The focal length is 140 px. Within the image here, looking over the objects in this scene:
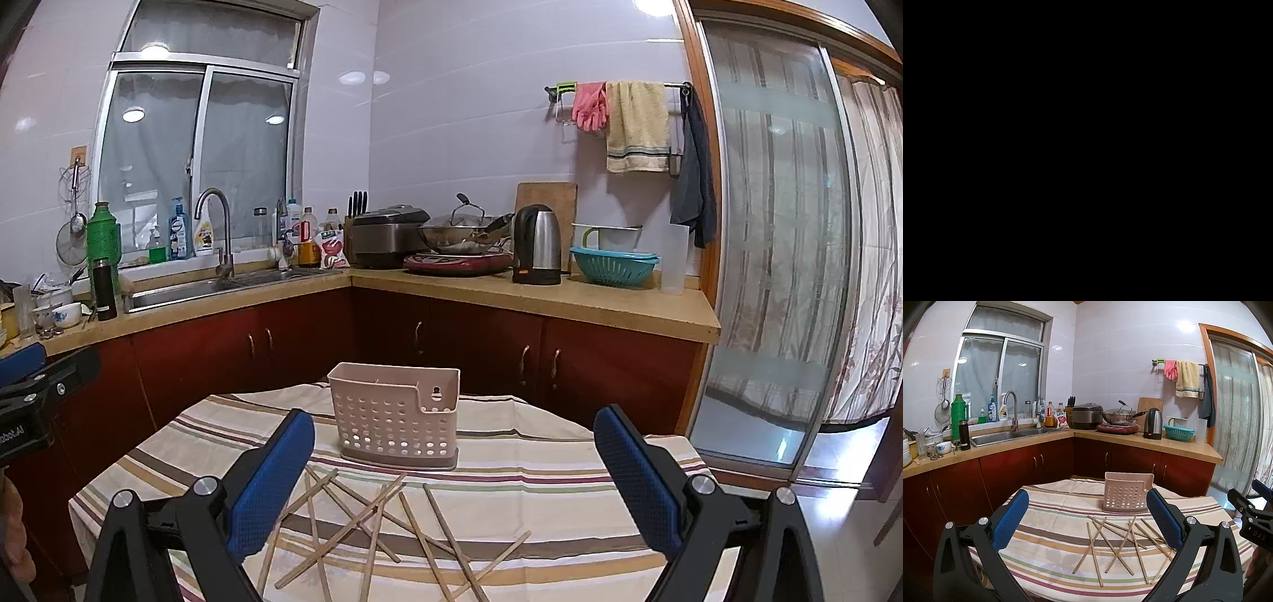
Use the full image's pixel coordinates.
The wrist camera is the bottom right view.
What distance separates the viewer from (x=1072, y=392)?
185.4 centimetres

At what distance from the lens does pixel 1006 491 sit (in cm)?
76.1

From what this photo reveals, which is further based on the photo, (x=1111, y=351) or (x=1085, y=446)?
(x=1111, y=351)

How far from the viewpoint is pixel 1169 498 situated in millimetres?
581

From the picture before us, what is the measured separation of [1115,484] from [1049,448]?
2.191ft

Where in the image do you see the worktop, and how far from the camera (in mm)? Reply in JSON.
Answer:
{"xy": [1046, 509], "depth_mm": 499}

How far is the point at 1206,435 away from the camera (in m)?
0.98

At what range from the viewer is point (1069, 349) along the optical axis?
1635 mm

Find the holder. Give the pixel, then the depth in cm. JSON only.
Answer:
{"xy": [1126, 494], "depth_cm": 47.1}

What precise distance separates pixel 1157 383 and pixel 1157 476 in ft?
3.07

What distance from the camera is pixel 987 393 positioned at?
109.6cm

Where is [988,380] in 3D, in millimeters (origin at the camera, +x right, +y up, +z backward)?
(-1029, 715, -1073)

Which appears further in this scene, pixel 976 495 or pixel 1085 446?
pixel 1085 446

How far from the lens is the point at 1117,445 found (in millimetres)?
983

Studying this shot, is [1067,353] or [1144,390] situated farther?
[1067,353]

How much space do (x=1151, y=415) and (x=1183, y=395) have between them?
465 millimetres

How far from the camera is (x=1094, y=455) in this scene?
112.4 centimetres

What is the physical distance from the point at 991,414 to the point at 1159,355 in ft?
5.72

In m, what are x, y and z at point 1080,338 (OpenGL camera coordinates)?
(-0.112, 1.606, -1.582)
